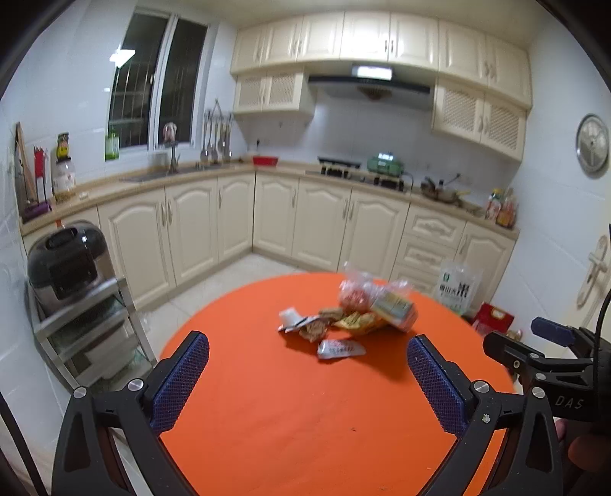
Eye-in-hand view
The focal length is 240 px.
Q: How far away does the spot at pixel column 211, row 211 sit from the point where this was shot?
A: Approximately 1.67 m.
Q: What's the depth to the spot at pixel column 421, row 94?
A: Approximately 1.39 m.
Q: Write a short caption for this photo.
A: Gripper over an orange table in a cream-coloured kitchen
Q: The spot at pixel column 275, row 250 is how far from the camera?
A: The depth is 2.22 m.
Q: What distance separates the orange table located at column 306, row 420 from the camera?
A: It's about 0.23 m away.
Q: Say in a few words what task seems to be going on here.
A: Possibly clearing packets off a table
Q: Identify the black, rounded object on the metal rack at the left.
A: It looks like a countertop kitchen appliance, perhaps an air fryer or a rice cooker.
